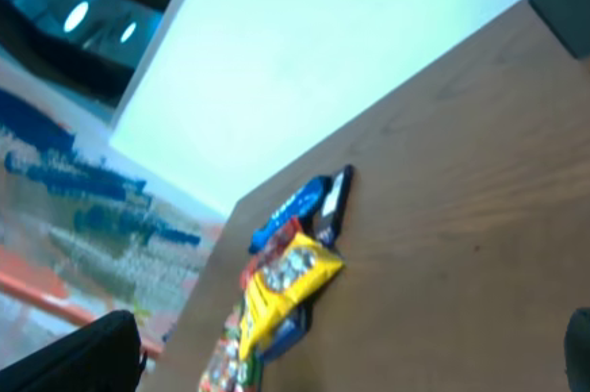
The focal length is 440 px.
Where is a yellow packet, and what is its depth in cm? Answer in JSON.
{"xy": [294, 275], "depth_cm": 52.3}
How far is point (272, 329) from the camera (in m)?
0.510
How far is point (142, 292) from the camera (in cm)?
107.3
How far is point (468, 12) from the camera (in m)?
0.620
